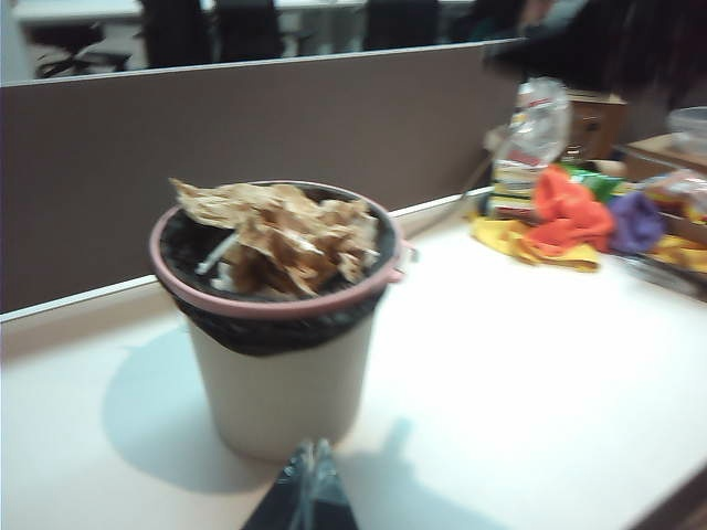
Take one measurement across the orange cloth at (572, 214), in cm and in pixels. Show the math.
True size: about 16.1 cm
Edges: (536, 207), (613, 224)
Apparent size = sqrt((613 - 536)^2 + (224 - 207)^2) = 79 px
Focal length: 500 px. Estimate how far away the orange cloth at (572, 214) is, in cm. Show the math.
Depth = focal length * true size / apparent size = 500 * 16.1 / 79 = 101.9 cm
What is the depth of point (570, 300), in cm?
88.2
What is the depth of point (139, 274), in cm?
83.5
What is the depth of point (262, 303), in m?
0.42
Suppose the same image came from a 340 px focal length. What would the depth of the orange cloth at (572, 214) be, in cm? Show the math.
Depth = focal length * true size / apparent size = 340 * 16.1 / 79 = 69.3 cm
